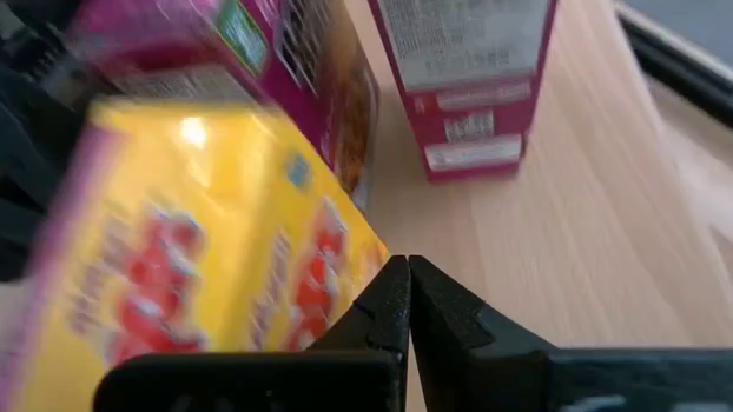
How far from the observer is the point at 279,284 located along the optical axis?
7.4cm

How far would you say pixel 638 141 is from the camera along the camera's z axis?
0.166 m

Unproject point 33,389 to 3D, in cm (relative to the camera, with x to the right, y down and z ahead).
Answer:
(-5.3, 2.9, 6.2)

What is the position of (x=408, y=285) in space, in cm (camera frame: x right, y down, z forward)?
(0.9, 1.7, 8.3)

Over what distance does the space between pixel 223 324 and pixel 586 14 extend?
0.225 m

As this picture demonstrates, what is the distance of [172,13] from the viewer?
8.6 centimetres

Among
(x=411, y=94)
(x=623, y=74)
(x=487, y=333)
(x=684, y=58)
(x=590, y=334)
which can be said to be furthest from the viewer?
(x=684, y=58)

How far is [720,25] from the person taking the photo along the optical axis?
12.43 inches

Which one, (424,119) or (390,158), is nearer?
(424,119)

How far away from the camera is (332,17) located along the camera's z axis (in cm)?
15.0

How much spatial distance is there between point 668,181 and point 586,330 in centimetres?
7.3

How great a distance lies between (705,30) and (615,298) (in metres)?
0.316

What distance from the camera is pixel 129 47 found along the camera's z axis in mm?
91

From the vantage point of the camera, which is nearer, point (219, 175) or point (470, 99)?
point (219, 175)

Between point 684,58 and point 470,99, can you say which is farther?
point 684,58

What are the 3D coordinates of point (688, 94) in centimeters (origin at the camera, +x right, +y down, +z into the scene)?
(26.2, -9.1, 30.1)

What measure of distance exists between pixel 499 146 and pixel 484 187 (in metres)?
0.035

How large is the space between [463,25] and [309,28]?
58 millimetres

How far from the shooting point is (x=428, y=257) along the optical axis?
0.576 feet

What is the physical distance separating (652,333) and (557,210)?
0.191ft

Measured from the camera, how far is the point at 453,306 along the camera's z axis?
0.073 meters

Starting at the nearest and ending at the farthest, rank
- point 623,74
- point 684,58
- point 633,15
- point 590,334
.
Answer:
point 590,334, point 623,74, point 684,58, point 633,15

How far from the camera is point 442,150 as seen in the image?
5.87 inches
